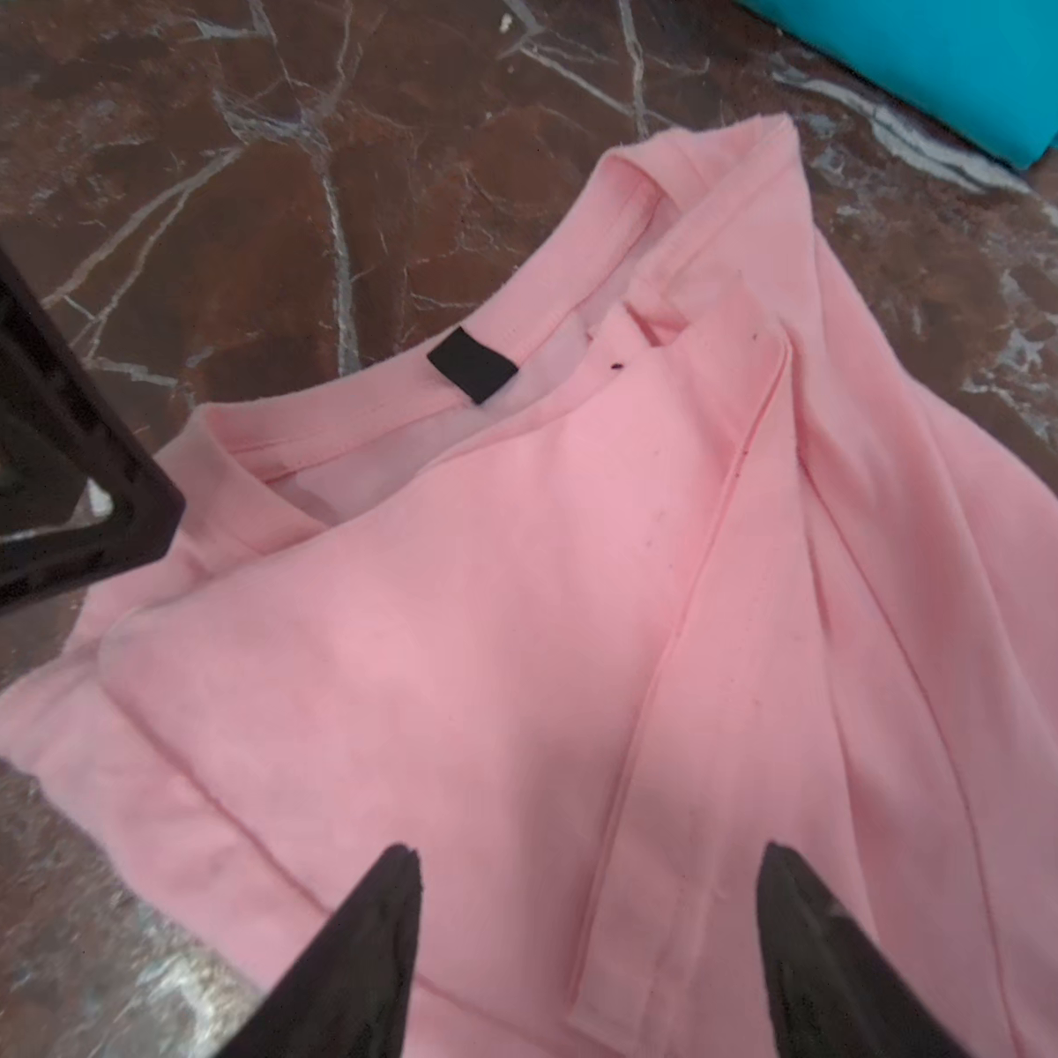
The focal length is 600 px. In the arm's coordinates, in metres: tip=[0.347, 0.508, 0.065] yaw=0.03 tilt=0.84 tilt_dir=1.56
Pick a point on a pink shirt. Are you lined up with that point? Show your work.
Pink shirt: pixel (624, 622)
Going straight down, the gripper lands at: (568, 846)
Gap right in the image ≈ 0.014 m
Gap up in the image ≈ 0.048 m
Image right, in the arm's axes = (cos(yaw), sin(yaw)) = (cos(0.03), sin(0.03)) = (1.000, 0.030)
Image up, in the arm's axes = (-sin(yaw), cos(yaw)) = (-0.030, 1.000)
Move = gap right × image right + gap up × image up = 0.014 × (1.000, 0.030) + 0.048 × (-0.030, 1.000) = (0.013, 0.048) m
New position = tip + move = (0.347, 0.508) + (0.013, 0.048) = (0.360, 0.556) m
Distance to move = √(0.013² + 0.048²) = 0.050 m
Lined up (within 0.02 m)? 0.050 ≥ 0.02, so no
